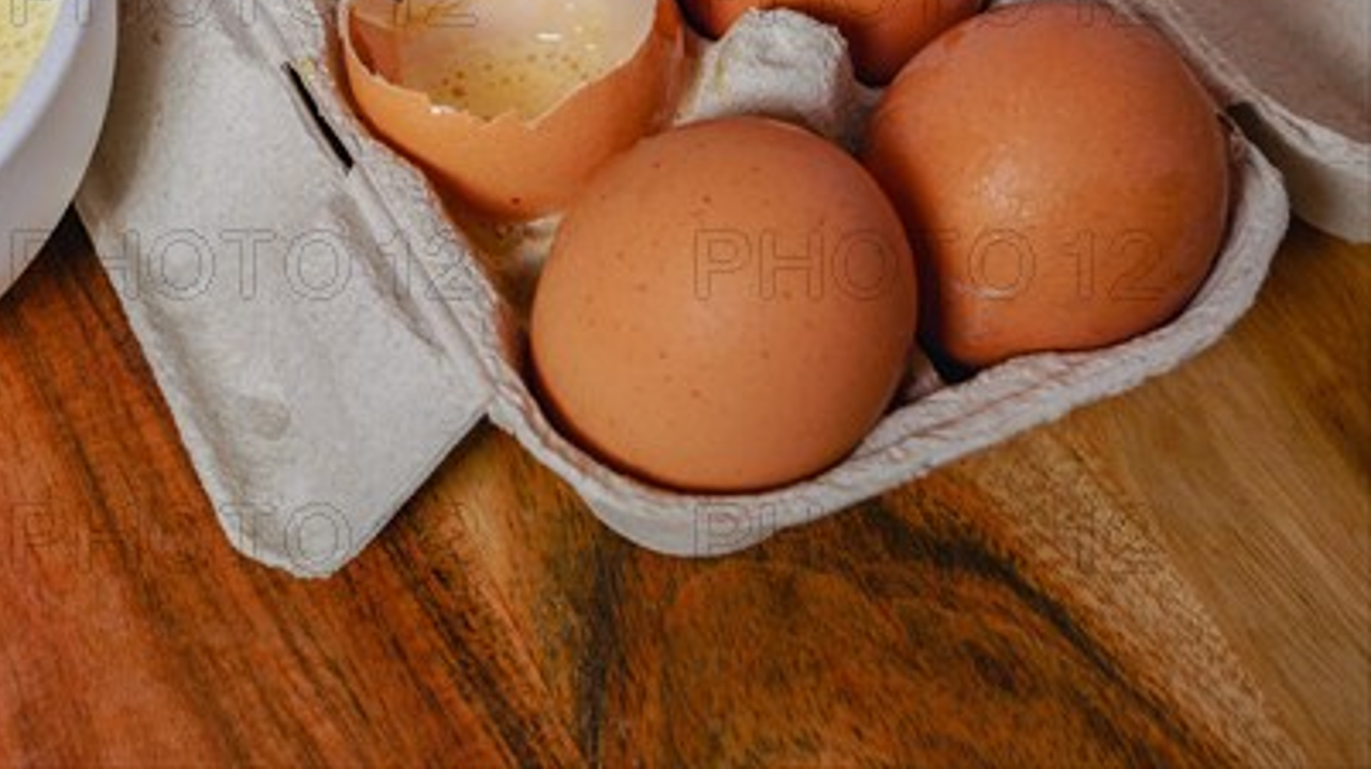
Which one is more in the foreground, the brown egg at [726, 309] or the cracked eggshell? -> the brown egg
The brown egg at [726, 309] width, in centimeters? Roughly is fine. -> 4 cm
